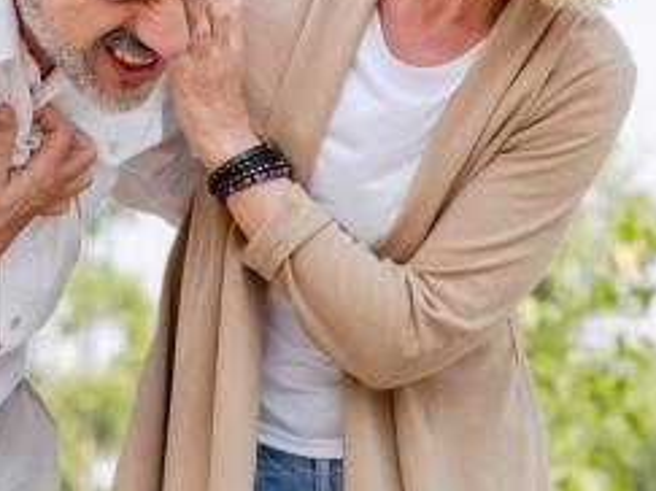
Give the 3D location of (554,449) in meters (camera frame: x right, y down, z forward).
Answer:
(0.87, 0.78, 9.60)

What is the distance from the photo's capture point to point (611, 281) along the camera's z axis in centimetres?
906

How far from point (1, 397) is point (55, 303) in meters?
0.12

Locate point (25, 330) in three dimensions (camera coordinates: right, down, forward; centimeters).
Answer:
(-31, 9, 260)

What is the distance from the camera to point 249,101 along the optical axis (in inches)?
98.0

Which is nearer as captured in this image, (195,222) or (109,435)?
(195,222)

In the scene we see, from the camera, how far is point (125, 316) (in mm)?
22510

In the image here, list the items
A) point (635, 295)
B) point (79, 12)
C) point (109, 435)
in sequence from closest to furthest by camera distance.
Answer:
point (79, 12)
point (635, 295)
point (109, 435)

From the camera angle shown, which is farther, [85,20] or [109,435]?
[109,435]

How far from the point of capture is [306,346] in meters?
2.52

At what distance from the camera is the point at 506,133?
97.8 inches

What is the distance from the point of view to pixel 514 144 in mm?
2491

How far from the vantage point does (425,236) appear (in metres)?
2.51

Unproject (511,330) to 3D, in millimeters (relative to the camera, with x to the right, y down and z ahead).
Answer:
(190, 88, 2592)

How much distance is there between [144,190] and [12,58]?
30cm

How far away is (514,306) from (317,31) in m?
0.33

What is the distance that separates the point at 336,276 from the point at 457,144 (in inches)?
8.3

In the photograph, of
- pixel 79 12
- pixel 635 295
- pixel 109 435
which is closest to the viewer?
pixel 79 12

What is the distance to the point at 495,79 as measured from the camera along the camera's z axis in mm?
2468

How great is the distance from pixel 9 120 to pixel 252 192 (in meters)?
0.25

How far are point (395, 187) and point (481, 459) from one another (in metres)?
0.29

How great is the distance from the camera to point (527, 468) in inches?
101
